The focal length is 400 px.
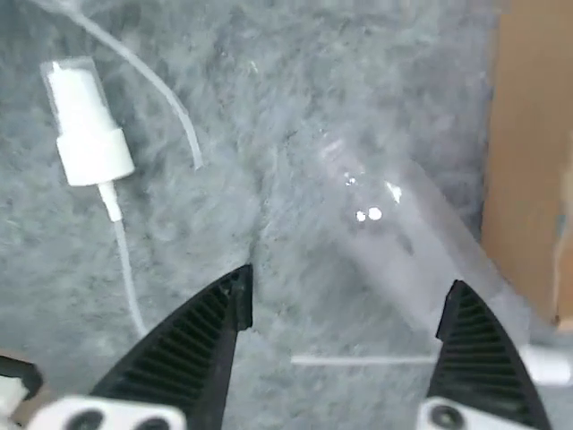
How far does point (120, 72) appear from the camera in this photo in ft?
0.513

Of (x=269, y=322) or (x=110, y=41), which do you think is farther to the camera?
(x=269, y=322)

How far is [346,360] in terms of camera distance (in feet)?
0.686

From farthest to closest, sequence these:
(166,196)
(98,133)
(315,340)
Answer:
(315,340)
(166,196)
(98,133)

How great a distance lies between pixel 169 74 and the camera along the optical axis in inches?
6.20

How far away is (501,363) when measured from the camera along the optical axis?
0.292 ft

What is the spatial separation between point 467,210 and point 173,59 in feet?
0.459

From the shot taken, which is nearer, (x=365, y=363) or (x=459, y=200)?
(x=459, y=200)

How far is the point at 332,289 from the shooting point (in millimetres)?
194

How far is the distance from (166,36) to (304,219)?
0.091 metres

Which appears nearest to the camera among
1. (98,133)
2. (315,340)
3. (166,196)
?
(98,133)

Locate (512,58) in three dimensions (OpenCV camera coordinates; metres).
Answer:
(0.081, -0.059, 0.152)

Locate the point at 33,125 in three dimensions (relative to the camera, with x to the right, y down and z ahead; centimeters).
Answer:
(-10.5, -3.6, 16.2)

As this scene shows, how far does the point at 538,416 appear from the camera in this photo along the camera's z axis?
0.246ft

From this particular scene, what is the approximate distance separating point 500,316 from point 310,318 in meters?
0.096

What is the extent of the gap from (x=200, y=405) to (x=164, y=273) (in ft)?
0.365

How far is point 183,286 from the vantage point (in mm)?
189

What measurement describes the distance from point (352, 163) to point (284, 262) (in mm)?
55

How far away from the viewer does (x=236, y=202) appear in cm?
17.6

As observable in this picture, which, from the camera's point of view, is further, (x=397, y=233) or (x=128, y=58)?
(x=397, y=233)

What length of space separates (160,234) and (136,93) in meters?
0.060

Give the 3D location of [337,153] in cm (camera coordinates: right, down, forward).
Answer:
(1.8, -2.7, 17.1)

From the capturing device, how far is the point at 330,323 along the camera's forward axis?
0.201 m
